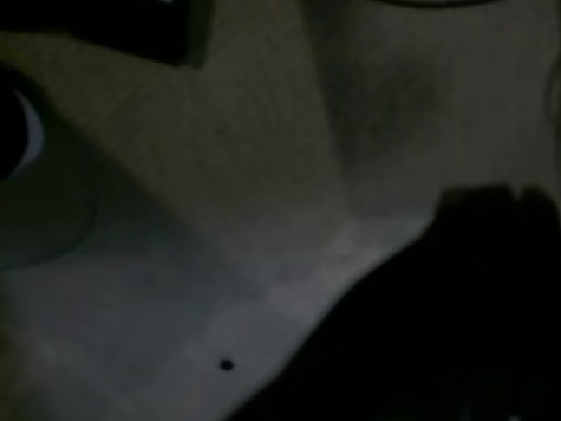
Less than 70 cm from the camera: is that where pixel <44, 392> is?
No
